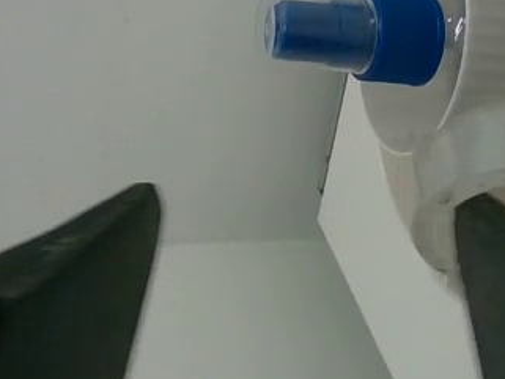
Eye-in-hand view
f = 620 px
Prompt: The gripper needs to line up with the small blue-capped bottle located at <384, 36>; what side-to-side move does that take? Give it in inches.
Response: 0.7 in right

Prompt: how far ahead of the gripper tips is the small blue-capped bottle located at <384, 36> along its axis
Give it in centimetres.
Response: roughly 1.9 cm

